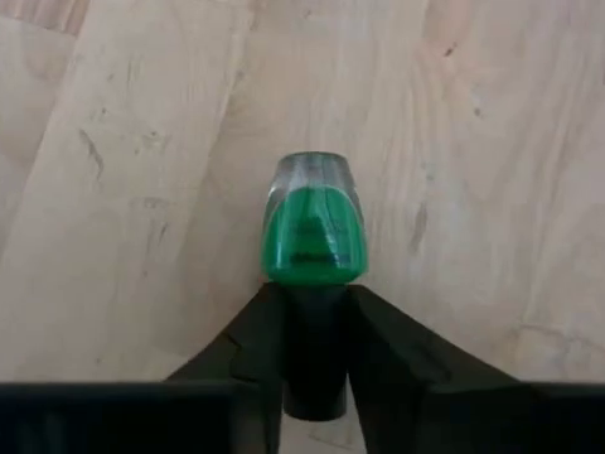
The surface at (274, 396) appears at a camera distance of 7 cm.
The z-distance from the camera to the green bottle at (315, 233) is 9 cm.
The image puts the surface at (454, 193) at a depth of 10 cm.
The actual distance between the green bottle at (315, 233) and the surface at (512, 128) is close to 6 cm.
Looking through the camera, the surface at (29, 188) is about 10 cm away.
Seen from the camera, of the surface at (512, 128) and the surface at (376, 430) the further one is the surface at (512, 128).
